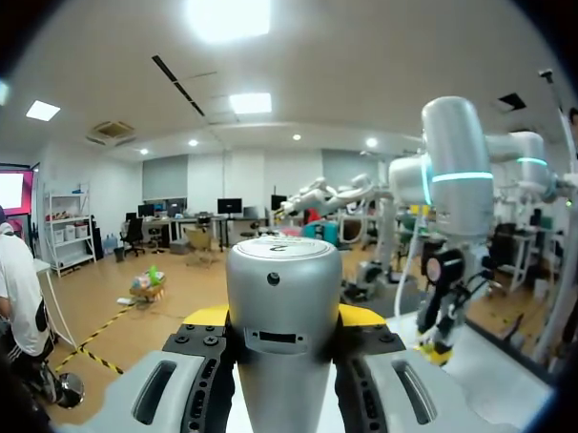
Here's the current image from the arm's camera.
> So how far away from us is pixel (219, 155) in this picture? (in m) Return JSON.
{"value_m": 4.7}
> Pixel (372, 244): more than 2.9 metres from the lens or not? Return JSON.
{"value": true}
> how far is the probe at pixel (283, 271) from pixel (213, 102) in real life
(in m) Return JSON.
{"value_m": 3.3}
